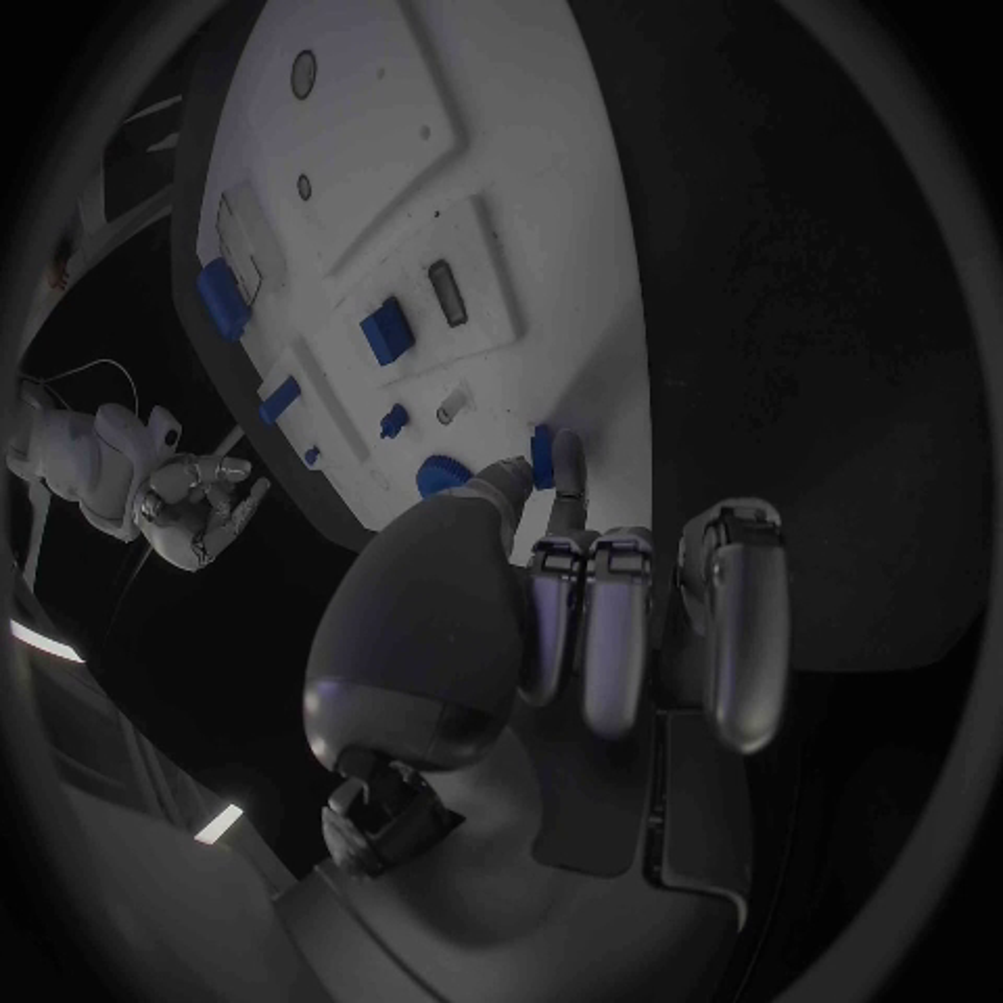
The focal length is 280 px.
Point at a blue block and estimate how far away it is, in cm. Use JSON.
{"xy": [387, 333], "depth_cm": 11.5}
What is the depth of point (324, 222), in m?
0.099
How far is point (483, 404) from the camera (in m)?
0.146
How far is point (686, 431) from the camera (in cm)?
11.2
